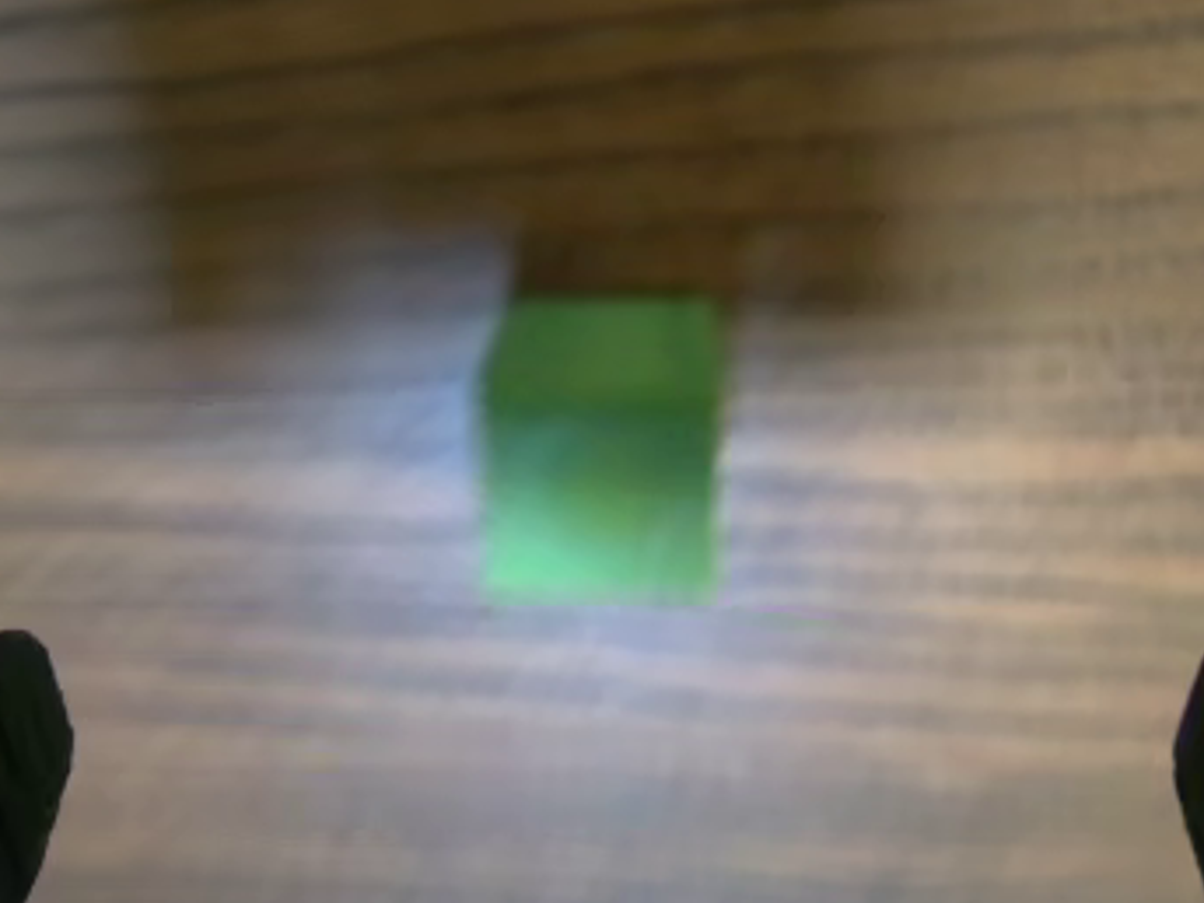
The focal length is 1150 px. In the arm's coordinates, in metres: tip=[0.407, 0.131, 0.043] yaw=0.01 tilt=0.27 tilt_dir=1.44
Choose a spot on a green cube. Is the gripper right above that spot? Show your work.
Green cube: at (603, 449)
Going straight down, the gripper lands at: (633, 532)
Gap right in the image ≈ -0.003 m
Gap up in the image ≈ 0.010 m
Image right, in the arm's axes = (cos(yaw), sin(yaw)) = (cos(0.01), sin(0.01)) = (1.000, 0.010)
Image up, in the arm's axes = (-sin(yaw), cos(yaw)) = (-0.010, 1.000)
Move = gap right × image right + gap up × image up = -0.003 × (1.000, 0.010) + 0.010 × (-0.010, 1.000) = (-0.003, 0.010) m
Target = tip + move = (0.407, 0.131) + (-0.003, 0.010) = (0.404, 0.141) m
Distance to move = √((-0.003)² + 0.010²) = 0.010 m
Lined up (within 0.02 m)? 0.010 < 0.02, so yes
